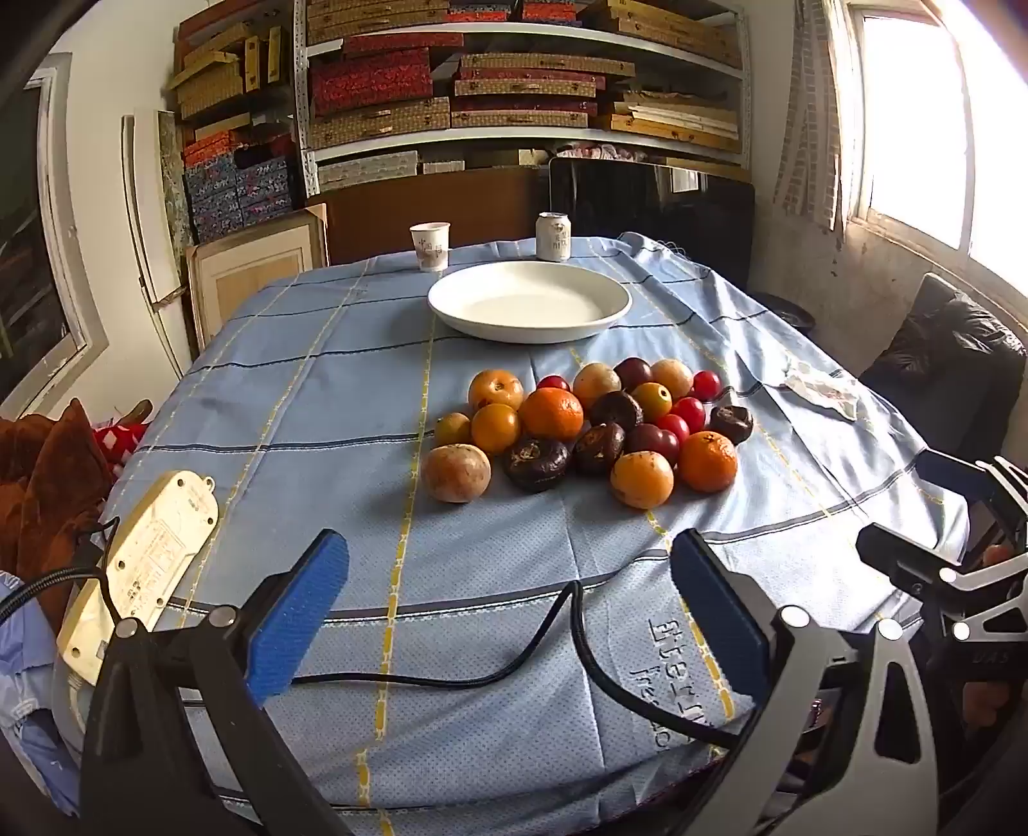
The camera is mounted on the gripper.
Using a heat-style depth colormap where near is light and far is dark, would the paper cup near (430, 236) or the brownish round fruit near (455, 471) be the lighter patch? Answer the brownish round fruit near (455, 471) or the paper cup near (430, 236). Return JSON. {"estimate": "the brownish round fruit"}
In the OpenGL convention, where the camera looks down the negative z axis, which object has the more negative z value, the brownish round fruit near (455, 471) or the paper cup near (430, 236)? Return JSON. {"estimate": "the paper cup"}
